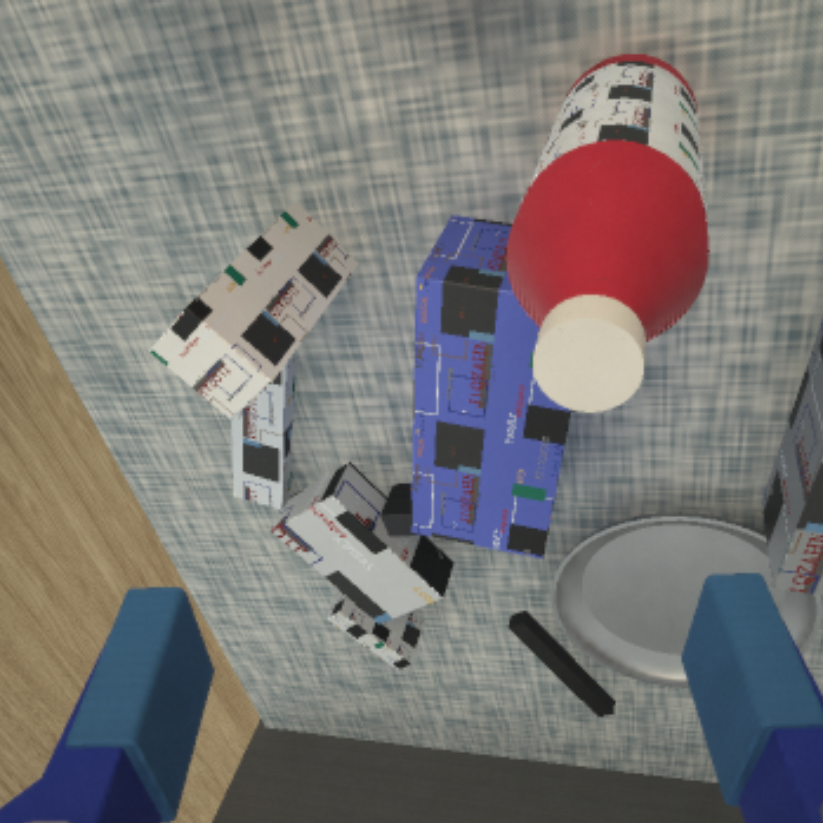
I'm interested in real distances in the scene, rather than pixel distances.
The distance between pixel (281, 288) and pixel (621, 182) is 20.9 centimetres.
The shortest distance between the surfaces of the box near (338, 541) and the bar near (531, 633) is 7.2 centimetres.
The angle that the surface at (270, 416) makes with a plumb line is 90°.
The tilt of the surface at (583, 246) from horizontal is 64°.
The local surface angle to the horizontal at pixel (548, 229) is 64°.
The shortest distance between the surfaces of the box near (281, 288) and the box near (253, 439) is 4.8 centimetres.
